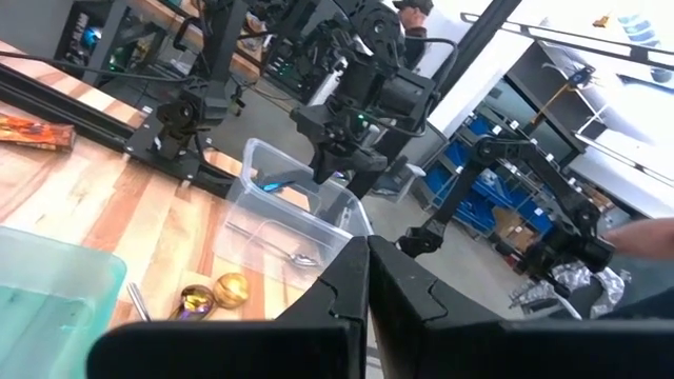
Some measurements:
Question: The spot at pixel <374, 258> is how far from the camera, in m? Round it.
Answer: That's 0.1 metres.

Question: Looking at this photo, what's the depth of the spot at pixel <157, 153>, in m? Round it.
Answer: I'd estimate 0.6 metres.

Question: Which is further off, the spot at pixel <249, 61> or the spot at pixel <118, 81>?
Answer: It's the spot at pixel <118, 81>.

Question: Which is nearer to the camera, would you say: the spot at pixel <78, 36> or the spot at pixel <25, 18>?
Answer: That's the spot at pixel <78, 36>.

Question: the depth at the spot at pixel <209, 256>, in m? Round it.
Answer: 0.5 metres or so.

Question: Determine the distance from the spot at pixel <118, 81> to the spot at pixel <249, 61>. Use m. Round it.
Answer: They're about 1.0 metres apart.

